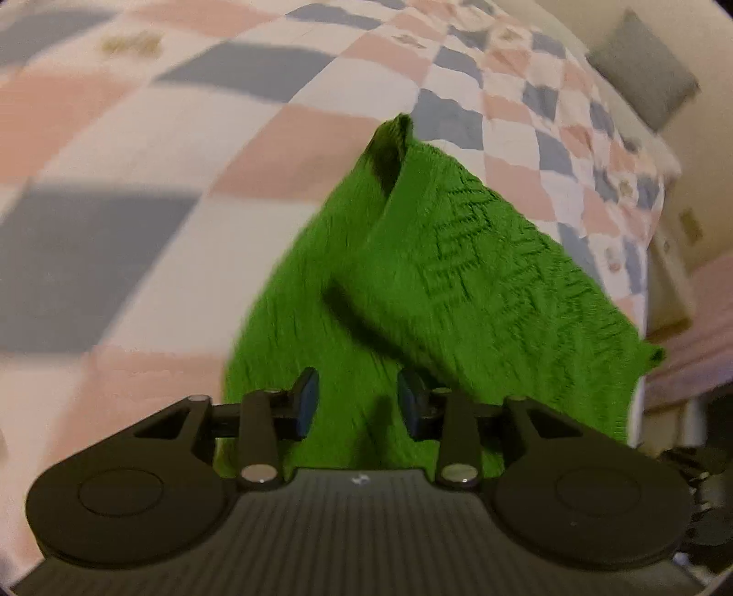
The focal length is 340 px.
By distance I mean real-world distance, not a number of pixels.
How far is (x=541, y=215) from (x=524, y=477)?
0.422 metres

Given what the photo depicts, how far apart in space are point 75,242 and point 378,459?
0.733 ft

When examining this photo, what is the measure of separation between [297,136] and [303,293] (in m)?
0.164

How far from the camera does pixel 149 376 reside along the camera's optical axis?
0.515 ft

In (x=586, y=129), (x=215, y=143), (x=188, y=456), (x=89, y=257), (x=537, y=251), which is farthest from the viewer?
(x=586, y=129)

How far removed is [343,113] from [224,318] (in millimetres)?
249

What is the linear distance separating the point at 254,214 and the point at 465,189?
17.4 cm

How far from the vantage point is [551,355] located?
24.9 centimetres

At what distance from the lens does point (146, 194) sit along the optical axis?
19.6 cm

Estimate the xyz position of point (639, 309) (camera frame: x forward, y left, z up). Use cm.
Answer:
(46.3, -50.1, -2.9)

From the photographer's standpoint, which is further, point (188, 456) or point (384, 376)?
point (384, 376)

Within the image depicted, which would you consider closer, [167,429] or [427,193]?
[167,429]

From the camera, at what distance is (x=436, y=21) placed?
2.206 feet

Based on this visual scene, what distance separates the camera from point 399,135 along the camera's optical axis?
26.2 cm

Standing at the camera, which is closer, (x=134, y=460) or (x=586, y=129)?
(x=134, y=460)

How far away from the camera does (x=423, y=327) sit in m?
0.197

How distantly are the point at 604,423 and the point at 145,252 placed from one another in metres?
0.402

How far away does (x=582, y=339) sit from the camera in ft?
0.889

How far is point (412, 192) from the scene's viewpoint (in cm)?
25.1

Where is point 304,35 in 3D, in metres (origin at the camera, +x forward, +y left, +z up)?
(0.363, 0.074, 0.349)

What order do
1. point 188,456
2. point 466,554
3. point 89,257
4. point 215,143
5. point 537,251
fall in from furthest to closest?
point 537,251, point 215,143, point 89,257, point 188,456, point 466,554

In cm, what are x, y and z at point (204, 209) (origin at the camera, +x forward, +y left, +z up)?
(21.6, 10.8, 5.9)

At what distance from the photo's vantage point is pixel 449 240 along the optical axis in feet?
0.814
